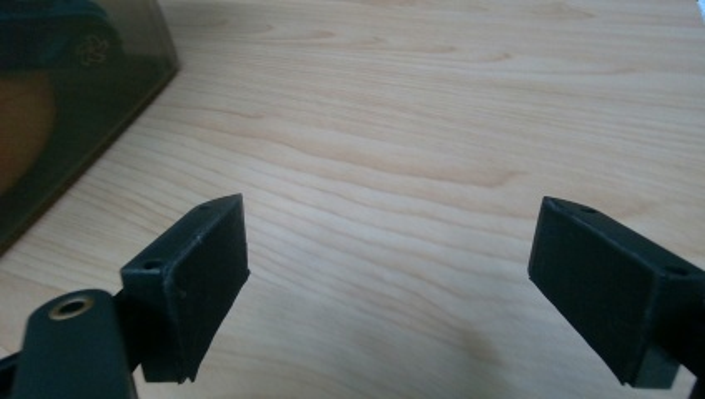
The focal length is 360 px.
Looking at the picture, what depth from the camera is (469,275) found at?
0.132 m

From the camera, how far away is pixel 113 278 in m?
0.144

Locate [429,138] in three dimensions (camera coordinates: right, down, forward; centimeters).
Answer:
(3.8, -3.0, 17.8)

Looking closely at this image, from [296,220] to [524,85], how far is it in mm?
146

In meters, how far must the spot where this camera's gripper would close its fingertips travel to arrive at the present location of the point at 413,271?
0.034

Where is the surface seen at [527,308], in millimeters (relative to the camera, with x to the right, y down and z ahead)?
(60, 37, 123)

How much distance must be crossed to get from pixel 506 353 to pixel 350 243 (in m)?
0.066

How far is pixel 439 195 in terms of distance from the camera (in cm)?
15.6

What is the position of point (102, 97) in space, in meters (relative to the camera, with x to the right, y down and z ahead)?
(-0.132, -0.054, 0.189)

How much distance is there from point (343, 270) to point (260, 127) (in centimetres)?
9.9

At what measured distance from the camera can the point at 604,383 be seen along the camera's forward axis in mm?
107

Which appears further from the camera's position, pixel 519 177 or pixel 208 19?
pixel 208 19

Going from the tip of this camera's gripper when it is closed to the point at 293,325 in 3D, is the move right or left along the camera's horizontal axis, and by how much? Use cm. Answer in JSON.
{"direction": "left", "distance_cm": 2.9}

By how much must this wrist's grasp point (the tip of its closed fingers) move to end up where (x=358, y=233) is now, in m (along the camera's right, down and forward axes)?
(-0.006, 0.008, 0.035)

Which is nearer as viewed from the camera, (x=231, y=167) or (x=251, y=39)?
(x=231, y=167)

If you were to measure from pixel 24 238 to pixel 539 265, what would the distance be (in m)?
0.207

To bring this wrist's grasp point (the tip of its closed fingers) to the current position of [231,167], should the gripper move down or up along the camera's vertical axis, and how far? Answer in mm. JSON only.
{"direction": "up", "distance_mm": 22}

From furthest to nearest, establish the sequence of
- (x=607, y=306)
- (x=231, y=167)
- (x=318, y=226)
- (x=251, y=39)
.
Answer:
1. (x=251, y=39)
2. (x=231, y=167)
3. (x=318, y=226)
4. (x=607, y=306)

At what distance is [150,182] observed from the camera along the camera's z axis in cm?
17.6

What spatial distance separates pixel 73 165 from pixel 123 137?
2.9 centimetres

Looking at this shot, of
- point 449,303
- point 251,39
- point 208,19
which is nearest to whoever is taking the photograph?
point 449,303

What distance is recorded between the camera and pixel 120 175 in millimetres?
181

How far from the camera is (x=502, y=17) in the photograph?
9.74 inches

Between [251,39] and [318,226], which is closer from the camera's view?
[318,226]

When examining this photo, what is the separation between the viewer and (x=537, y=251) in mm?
95

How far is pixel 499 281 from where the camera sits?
0.130m

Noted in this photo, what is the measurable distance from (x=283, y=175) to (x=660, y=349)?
5.64 inches
